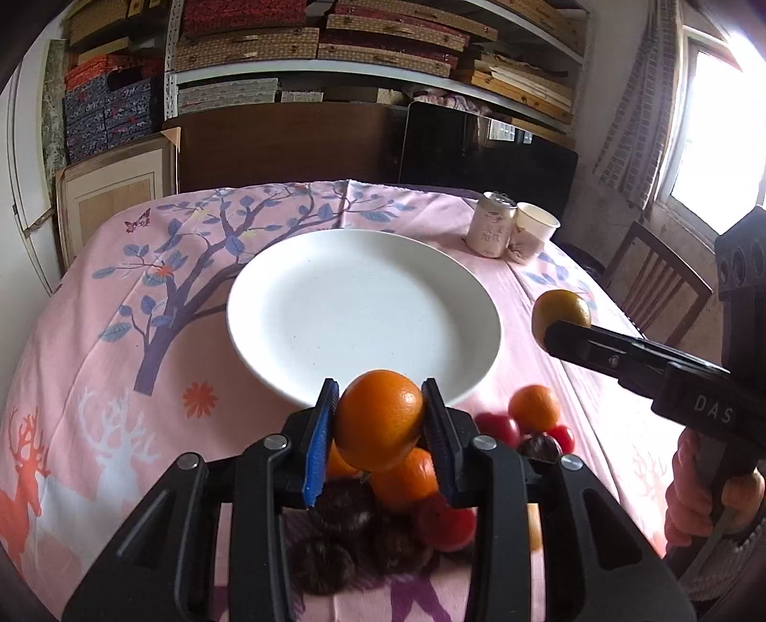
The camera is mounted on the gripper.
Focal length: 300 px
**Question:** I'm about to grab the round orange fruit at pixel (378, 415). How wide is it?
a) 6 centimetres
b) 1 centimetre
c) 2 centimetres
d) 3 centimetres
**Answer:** d)

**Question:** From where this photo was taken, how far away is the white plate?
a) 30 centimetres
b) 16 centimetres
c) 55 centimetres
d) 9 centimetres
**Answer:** a)

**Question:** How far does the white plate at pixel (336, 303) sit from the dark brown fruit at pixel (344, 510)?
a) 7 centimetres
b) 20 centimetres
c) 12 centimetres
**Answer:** b)

